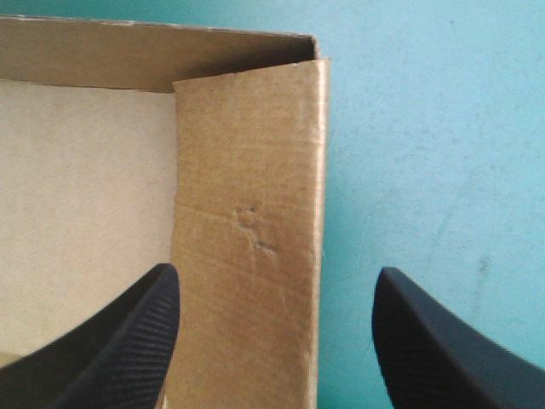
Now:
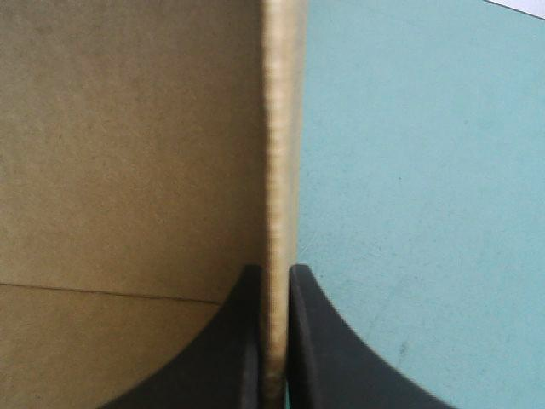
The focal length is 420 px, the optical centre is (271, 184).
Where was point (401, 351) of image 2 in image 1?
[481, 270]
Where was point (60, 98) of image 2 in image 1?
out of view
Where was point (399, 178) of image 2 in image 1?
[451, 23]
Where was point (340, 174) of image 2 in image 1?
[358, 38]
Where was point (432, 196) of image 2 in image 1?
[505, 40]
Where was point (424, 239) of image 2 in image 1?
[499, 109]
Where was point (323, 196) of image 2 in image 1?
[338, 78]
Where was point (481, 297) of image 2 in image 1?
out of view
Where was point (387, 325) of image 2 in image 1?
[456, 239]
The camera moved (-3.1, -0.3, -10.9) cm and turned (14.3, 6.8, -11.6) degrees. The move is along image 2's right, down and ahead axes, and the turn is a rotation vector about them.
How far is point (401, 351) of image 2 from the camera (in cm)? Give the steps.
Match in image 1: (481, 270)
Lens distortion: small
Corrected for the turn = (481, 270) rotated by (-14.3, -6.8, 11.6) degrees = (406, 419)
Disparity in y = 419 - 351 = 68 px
Pixels from centre = 419 - 184 = 235 px
Depth = (focal length * move down - pixels from centre * move ahead) / disparity = (420 * (-0.3) - 235 * (-10.9)) / 68 = (-126 - (-2561.5)) / 68 = 2435.5 / 68 = 35.8 cm
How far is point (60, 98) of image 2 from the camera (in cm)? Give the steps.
Match in image 1: out of view, so can't triangulate
Depth ≈ 17.7 cm
